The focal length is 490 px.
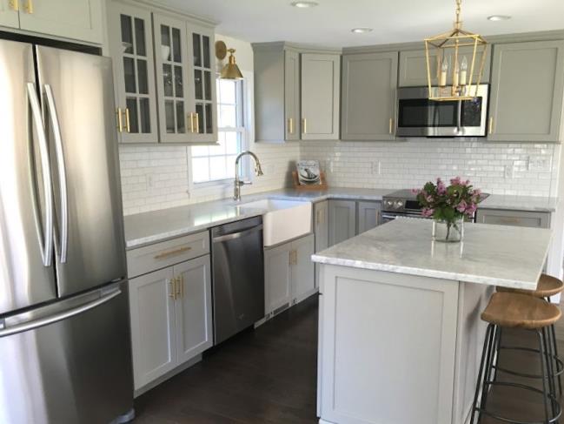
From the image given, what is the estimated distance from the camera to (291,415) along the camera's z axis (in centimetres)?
271

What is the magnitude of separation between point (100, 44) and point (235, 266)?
1.67 meters

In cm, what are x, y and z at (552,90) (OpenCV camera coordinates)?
(226, -101, 413)

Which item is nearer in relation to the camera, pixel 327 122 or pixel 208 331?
pixel 208 331

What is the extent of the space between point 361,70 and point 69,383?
3741 millimetres

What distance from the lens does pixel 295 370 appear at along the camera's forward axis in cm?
322

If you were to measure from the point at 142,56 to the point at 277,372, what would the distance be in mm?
2210

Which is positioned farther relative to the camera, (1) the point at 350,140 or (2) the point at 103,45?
(1) the point at 350,140

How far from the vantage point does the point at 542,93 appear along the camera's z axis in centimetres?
417

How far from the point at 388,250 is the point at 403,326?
0.40 meters

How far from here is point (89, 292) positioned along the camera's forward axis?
239cm

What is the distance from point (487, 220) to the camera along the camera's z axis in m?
4.14

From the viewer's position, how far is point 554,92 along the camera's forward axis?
4131mm

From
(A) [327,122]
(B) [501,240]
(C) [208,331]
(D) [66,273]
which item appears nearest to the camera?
(D) [66,273]

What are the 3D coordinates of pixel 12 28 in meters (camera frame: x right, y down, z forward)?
(-1.15, -0.78, 2.12)

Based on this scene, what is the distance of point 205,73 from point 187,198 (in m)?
1.00

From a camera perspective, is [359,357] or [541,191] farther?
[541,191]

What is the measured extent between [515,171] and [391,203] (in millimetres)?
1258

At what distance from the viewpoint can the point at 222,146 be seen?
4528mm

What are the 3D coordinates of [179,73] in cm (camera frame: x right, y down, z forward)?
(-72, -97, 347)

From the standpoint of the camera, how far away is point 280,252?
4047 millimetres

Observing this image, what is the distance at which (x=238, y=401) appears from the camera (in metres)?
2.86

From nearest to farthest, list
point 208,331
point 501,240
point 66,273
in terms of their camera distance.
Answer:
point 66,273 → point 501,240 → point 208,331
